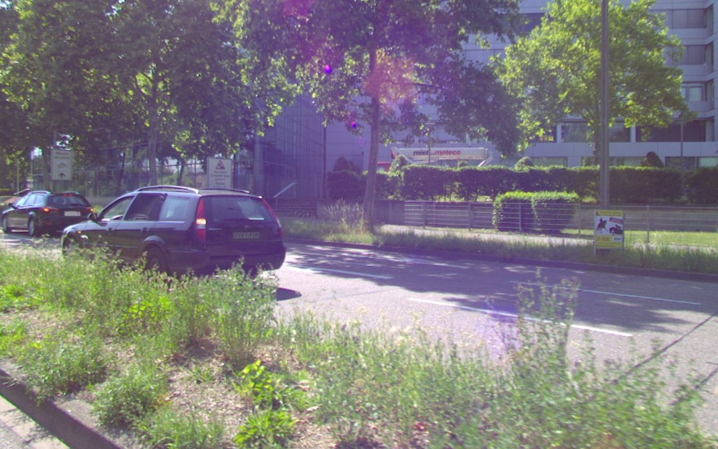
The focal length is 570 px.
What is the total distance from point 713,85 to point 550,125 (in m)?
33.0

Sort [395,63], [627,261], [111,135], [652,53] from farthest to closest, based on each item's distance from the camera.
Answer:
[111,135], [652,53], [395,63], [627,261]

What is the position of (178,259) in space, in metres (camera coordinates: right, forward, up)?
(-2.46, 8.00, -0.45)

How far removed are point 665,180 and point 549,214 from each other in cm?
863

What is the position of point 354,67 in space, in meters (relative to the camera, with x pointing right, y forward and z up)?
(-0.17, 22.63, 6.10)

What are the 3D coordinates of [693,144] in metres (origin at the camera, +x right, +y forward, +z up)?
(30.63, 51.22, 7.12)

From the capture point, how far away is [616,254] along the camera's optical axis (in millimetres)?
13073

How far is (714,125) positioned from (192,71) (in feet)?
170

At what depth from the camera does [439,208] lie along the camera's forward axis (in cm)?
2891

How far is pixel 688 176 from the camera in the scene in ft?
92.3

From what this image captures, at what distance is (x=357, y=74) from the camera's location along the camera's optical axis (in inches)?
885

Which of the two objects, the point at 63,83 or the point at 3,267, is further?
the point at 63,83

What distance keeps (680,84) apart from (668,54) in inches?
127

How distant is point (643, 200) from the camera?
28403 millimetres

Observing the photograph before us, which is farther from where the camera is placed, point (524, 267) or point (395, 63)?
point (395, 63)

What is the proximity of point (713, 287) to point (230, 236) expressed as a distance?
8267mm

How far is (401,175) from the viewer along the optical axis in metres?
30.0

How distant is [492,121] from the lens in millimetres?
16841

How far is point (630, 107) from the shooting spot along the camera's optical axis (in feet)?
117

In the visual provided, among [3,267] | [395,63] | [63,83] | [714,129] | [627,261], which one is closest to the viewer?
[3,267]

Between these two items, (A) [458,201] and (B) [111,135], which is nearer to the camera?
(A) [458,201]

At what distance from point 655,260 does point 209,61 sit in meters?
19.9

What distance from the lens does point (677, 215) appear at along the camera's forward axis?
27090mm
